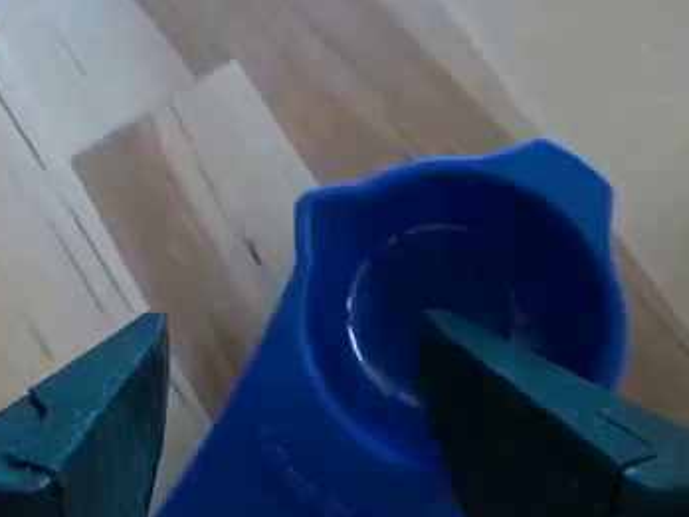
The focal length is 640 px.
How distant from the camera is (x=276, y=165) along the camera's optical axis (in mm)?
138

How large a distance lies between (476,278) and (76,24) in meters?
0.106

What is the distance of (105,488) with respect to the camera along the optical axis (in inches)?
2.66

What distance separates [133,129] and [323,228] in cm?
5.5

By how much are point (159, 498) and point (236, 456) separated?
0.029 metres

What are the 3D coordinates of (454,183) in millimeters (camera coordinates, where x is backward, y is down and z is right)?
(-116, -13, 18)

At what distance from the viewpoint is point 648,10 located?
0.144 m

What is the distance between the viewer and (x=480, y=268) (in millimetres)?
125

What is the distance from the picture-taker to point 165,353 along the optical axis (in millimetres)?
96

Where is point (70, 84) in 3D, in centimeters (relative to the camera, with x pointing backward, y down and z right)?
(-14.0, -4.0, -6.3)

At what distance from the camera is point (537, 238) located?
0.117m

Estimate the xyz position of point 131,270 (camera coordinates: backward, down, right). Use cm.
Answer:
(-13.4, 0.3, -4.6)

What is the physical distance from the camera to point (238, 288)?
0.438 ft

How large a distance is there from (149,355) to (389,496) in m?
0.047

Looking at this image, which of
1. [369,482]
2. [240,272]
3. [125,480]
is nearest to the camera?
[125,480]

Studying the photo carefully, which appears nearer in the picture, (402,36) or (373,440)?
(373,440)

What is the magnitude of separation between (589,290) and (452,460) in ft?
0.121

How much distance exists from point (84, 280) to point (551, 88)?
10.7cm

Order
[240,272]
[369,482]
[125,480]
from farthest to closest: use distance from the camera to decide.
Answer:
1. [240,272]
2. [369,482]
3. [125,480]

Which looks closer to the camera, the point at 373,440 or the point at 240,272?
the point at 373,440

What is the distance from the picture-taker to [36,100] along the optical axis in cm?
13.9

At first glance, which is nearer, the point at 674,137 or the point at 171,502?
the point at 171,502

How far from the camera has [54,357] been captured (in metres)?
0.130
